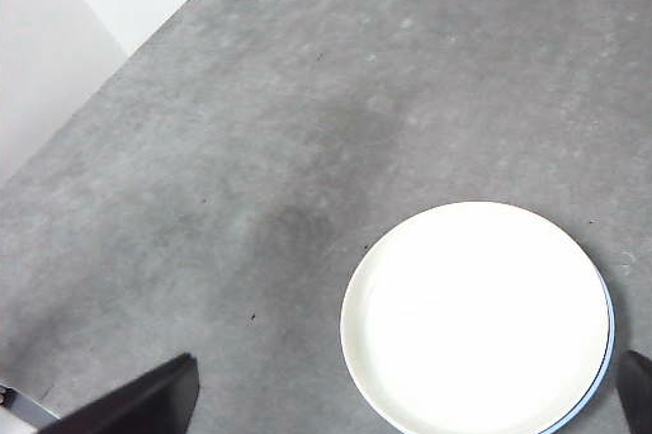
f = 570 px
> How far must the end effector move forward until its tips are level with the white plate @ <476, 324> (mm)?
Estimated 299 mm.
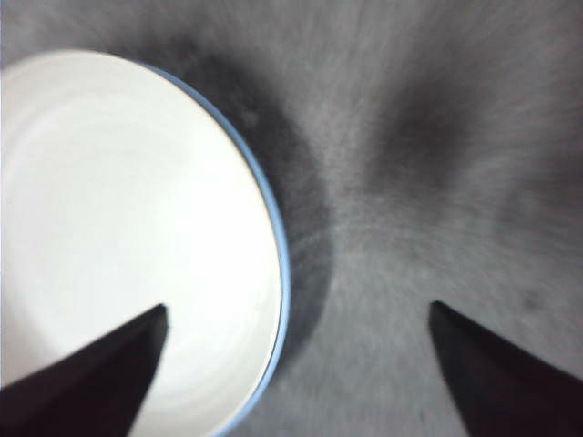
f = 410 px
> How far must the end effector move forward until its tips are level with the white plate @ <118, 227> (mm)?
Estimated 100 mm.
